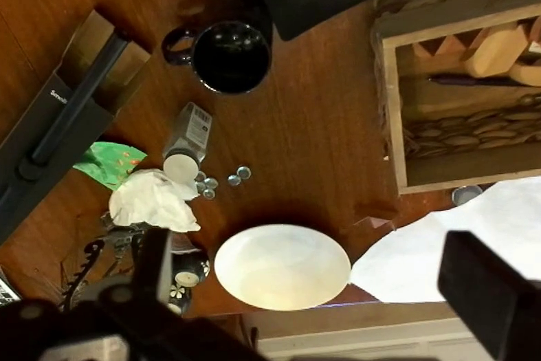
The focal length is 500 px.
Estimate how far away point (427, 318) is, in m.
2.198
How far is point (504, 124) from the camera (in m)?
0.583
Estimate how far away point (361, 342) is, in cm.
225.1
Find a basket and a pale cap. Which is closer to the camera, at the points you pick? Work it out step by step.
Basket: at (480, 10), depth: about 44.0 cm
Pale cap: at (181, 169), depth: about 59.7 cm
Depths: 44.0 < 59.7
Closer to the camera: basket
